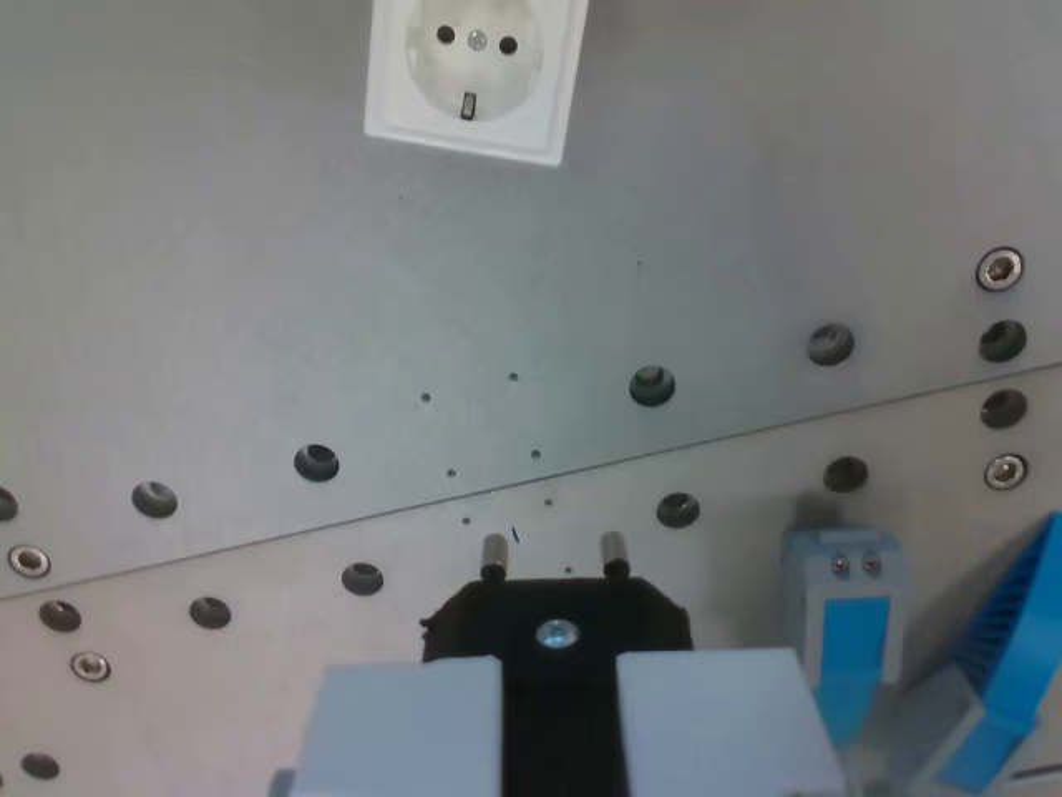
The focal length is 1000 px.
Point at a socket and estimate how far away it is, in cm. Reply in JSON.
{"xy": [470, 75], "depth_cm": 30.9}
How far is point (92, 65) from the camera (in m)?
0.338
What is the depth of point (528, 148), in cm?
30.4
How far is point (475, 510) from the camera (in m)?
0.423
